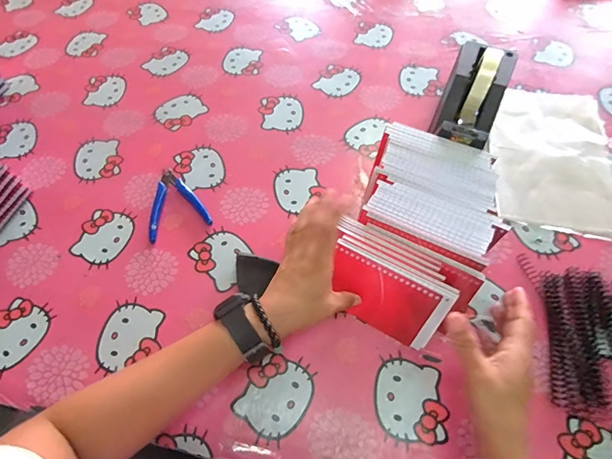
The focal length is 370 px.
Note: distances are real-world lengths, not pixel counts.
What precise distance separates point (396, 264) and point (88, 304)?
372mm

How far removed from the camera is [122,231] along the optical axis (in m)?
0.482

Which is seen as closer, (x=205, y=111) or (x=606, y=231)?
(x=606, y=231)

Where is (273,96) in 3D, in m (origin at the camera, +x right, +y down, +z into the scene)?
(-0.057, -0.226, 0.620)

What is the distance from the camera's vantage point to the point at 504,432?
12.29 inches

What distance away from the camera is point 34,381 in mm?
385

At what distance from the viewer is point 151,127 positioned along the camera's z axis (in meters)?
0.577

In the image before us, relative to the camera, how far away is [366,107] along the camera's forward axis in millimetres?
613

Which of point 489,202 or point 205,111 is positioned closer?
point 489,202

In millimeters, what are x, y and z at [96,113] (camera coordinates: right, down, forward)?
(-356, -197, 593)

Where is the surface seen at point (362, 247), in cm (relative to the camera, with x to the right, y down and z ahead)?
(6.1, 2.0, 41.1)

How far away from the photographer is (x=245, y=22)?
2.395 feet

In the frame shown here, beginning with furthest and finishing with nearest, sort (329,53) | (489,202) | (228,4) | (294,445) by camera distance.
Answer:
(228,4), (329,53), (489,202), (294,445)

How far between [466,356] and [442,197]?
180 mm

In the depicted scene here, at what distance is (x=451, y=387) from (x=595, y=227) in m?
0.308

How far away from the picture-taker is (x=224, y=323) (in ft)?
1.145

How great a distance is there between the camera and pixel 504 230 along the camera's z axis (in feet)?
1.373

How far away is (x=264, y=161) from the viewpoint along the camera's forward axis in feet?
1.808

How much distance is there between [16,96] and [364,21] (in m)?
0.669

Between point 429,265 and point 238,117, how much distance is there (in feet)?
1.245

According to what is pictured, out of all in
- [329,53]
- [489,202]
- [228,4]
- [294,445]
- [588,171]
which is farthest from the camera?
[228,4]

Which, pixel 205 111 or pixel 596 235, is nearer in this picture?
pixel 596 235

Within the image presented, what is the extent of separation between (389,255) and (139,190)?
362 mm
